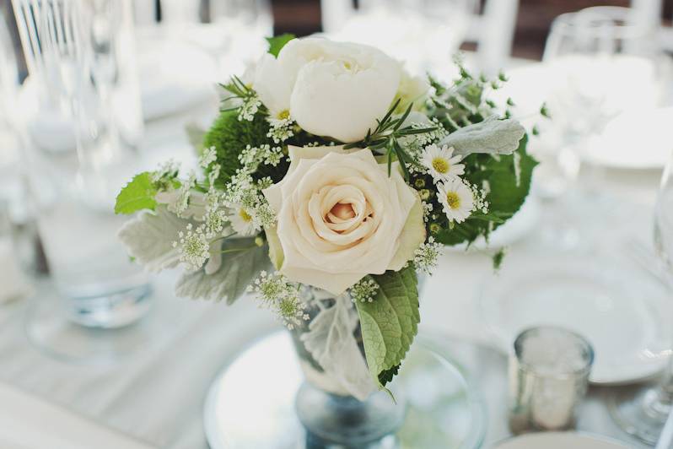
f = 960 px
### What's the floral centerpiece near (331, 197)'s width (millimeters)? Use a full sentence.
The floral centerpiece near (331, 197) has a width of 216 millimeters.

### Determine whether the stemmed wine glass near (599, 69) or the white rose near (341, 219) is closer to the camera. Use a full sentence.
Out of the stemmed wine glass near (599, 69) and the white rose near (341, 219), closest to the camera is the white rose.

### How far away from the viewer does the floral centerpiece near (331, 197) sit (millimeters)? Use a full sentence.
In this image, the depth of the floral centerpiece near (331, 197) is roughly 487 millimeters.

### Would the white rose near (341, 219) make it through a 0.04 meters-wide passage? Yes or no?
no

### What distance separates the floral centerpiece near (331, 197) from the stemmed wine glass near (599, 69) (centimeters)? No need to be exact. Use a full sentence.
The Euclidean distance from the floral centerpiece near (331, 197) to the stemmed wine glass near (599, 69) measures 39 centimeters.

